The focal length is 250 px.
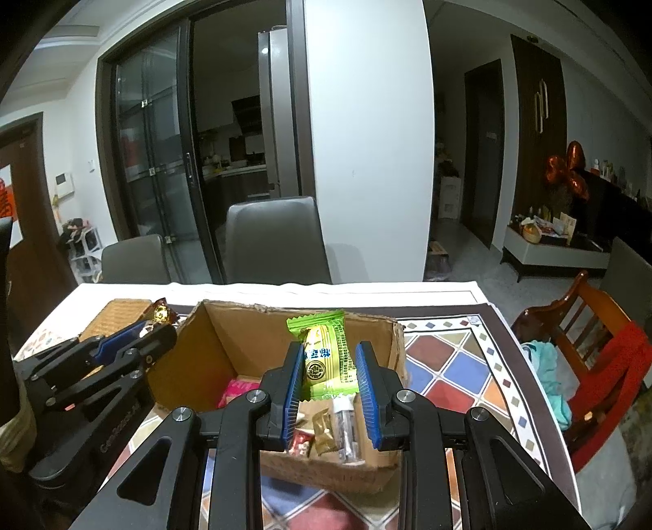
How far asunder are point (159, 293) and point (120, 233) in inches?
55.93

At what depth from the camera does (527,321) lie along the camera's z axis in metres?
0.504

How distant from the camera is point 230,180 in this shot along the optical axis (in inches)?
121.50

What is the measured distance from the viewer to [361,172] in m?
1.139

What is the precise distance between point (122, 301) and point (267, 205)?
0.658 metres

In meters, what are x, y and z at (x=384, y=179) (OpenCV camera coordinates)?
(0.267, -0.499, 1.151)

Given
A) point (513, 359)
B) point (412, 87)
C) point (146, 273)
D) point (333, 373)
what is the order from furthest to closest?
point (412, 87) > point (146, 273) > point (513, 359) > point (333, 373)

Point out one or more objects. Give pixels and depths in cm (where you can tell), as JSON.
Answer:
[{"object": "wooden chair", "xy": [591, 326]}, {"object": "green snack packet", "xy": [326, 355], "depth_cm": 11.7}, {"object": "cardboard box", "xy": [192, 359], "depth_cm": 25.7}, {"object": "candy", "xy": [161, 314], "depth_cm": 15.8}]

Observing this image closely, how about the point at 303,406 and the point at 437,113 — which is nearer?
the point at 303,406

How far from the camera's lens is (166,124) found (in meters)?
1.104

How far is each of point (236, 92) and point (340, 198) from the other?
2808mm

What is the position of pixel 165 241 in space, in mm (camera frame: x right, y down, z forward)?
(-1186, -284, 1520)

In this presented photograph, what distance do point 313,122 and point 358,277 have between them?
2.910ft

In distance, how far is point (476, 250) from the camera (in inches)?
91.15

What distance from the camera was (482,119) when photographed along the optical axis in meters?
2.077

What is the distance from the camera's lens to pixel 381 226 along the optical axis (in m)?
1.284

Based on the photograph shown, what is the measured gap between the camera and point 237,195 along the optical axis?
318.7cm
